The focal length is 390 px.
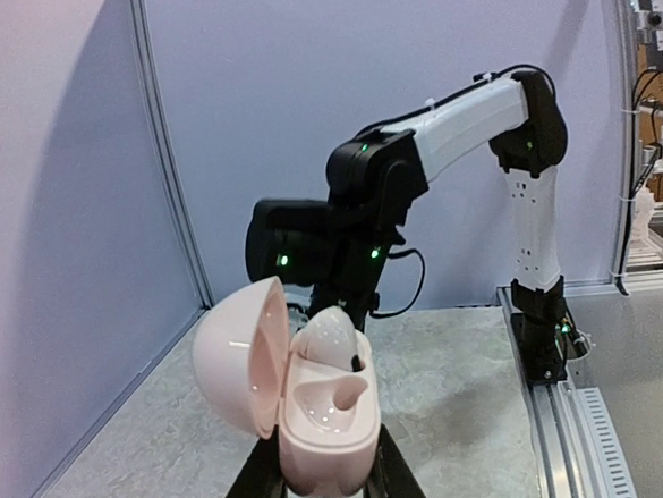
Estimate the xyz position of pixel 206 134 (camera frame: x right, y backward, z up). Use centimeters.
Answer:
(-28.4, -82.4, 26.1)

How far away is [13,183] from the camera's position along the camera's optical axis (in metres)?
0.47

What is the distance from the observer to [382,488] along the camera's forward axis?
2.62 inches

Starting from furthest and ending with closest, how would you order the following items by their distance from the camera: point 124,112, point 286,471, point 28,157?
point 124,112 → point 28,157 → point 286,471

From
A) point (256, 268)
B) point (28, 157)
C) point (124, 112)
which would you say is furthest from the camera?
point (124, 112)

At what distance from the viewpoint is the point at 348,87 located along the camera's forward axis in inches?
28.13

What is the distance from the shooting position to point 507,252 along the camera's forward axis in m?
0.78

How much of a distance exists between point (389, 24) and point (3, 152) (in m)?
0.72

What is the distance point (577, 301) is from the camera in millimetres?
702

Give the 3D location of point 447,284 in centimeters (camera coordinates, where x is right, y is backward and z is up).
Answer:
(25.9, -83.7, -7.9)

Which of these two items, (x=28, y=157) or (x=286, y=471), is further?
(x=28, y=157)

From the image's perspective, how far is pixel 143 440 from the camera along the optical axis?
53.8 cm

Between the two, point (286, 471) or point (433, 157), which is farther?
point (433, 157)

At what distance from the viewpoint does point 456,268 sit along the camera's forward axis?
2.685 ft

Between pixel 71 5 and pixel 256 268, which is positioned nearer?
pixel 256 268

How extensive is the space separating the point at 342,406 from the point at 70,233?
70.2cm

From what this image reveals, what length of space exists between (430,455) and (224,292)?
0.70 metres

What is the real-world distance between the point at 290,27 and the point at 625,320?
88.8 centimetres

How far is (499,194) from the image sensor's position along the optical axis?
736mm

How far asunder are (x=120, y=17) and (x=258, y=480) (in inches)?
37.65

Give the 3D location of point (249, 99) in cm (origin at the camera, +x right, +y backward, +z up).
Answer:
(-17.3, -76.8, 31.8)

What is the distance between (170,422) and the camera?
578mm

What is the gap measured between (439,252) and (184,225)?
616 millimetres
